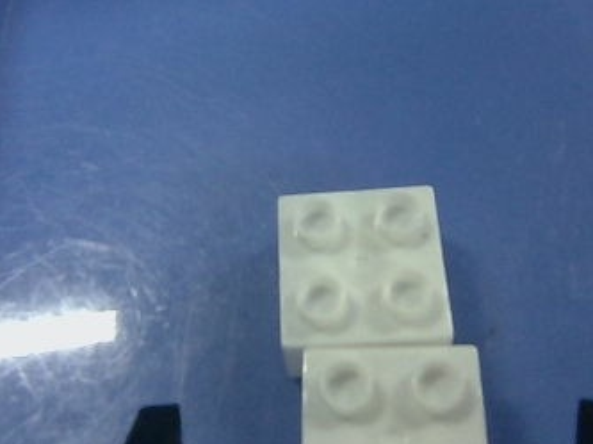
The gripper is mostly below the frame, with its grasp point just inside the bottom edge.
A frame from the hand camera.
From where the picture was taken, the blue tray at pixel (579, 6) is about 219 mm away.
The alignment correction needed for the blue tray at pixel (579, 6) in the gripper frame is 58 mm to the right and 88 mm up.
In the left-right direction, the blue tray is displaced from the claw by 58 mm to the right.
